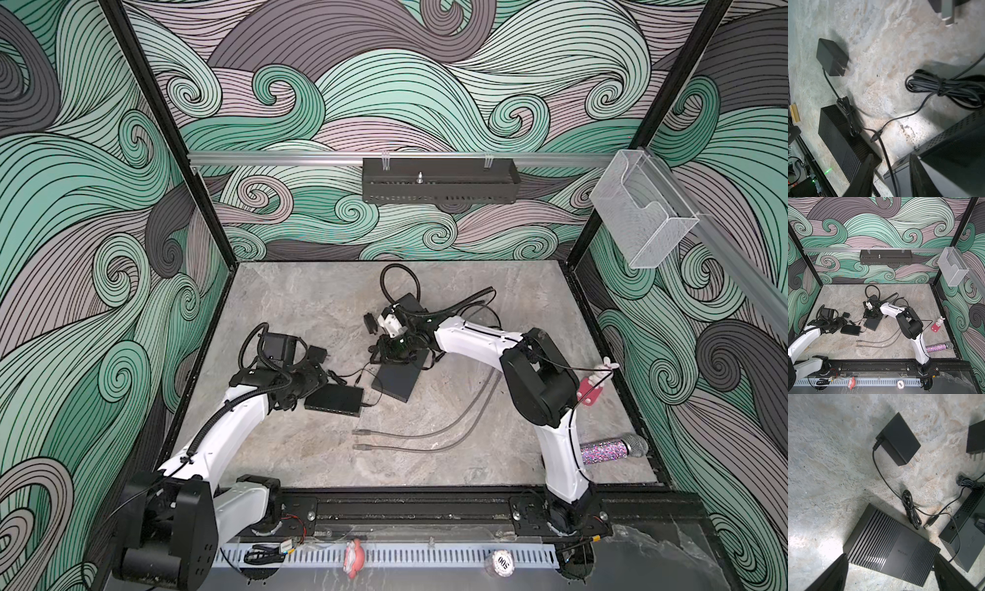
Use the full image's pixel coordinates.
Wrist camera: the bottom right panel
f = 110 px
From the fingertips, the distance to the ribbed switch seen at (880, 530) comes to 46 mm.
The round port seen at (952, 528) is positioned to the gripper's right.
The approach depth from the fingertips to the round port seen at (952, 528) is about 103 mm.
